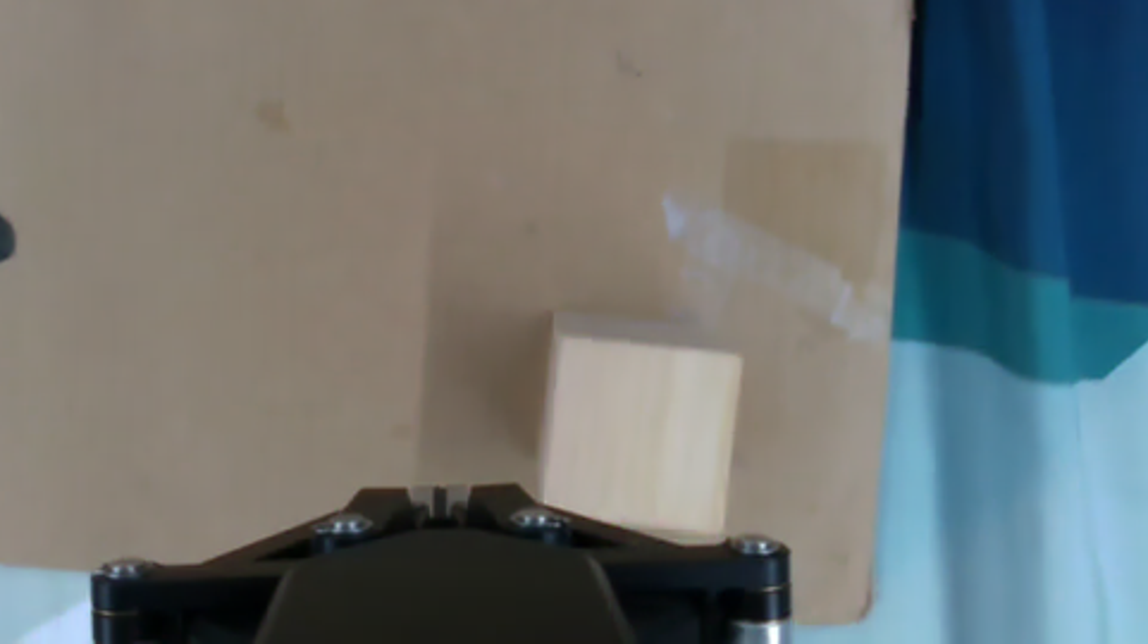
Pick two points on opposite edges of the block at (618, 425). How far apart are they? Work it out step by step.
True size ≈ 6.1 cm
Edges: (546, 418), (731, 438)
Size in pixels = √((731 − 546)² + (438 − 418)²) = 186 px
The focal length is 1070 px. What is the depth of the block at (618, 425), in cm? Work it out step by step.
Distance from the camera = focal length × true size / size in pixels = 1070 × 6.1 / 186 = 35.1 cm
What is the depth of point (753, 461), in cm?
41.7
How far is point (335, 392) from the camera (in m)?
0.42
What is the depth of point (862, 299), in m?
0.41
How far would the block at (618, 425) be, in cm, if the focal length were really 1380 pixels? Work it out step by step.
Distance from the camera = focal length × true size / size in pixels = 1380 × 6.1 / 186 = 45.3 cm
